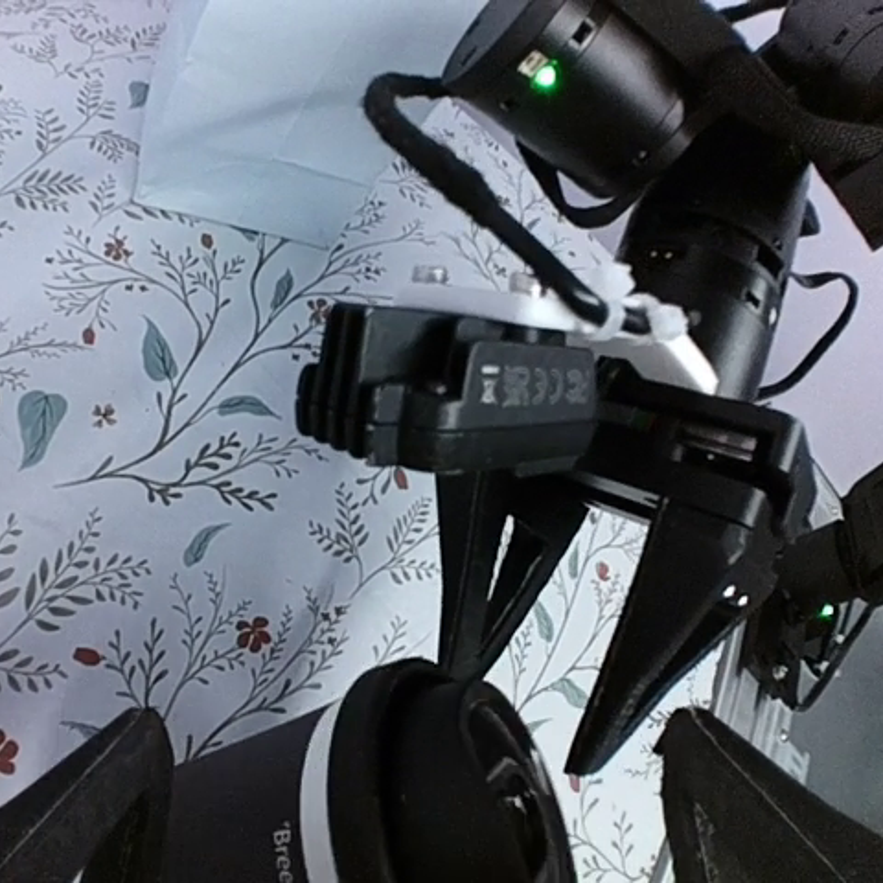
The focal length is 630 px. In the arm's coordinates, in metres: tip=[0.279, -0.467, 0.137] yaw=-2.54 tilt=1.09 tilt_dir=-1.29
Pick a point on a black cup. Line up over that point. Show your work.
Black cup: pixel (409, 782)
Going straight down, the gripper lands at: (373, 752)
Error right in the picture ≈ 0.006 m
Error up in the picture ≈ -0.005 m
Picture right, in the arm's axes = (cos(yaw), sin(yaw)) = (cos(-2.54), sin(-2.54)) = (-0.824, -0.566)
Picture up, in the arm's axes = (-sin(yaw), cos(yaw)) = (0.566, -0.824)
Move = error right * picture right + error up * picture up = 0.006 * (-0.824, -0.566) + (-0.005) * (0.566, -0.824) = (-0.008, 0.001) m
Goal = tip + move = (0.279, -0.467) + (-0.008, 0.001) = (0.271, -0.466) m
Length of the move = sqrt((-0.008)^2 + 0.001^2) = 0.008 m
Lined up before the move (within 0.02 m)? 0.008 < 0.02, so yes
